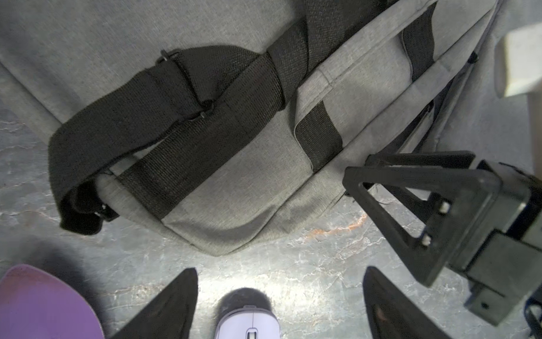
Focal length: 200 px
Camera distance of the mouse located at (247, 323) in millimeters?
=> 172
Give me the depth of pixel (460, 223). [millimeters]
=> 91
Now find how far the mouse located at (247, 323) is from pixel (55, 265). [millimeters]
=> 157
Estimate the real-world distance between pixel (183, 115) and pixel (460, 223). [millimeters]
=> 154
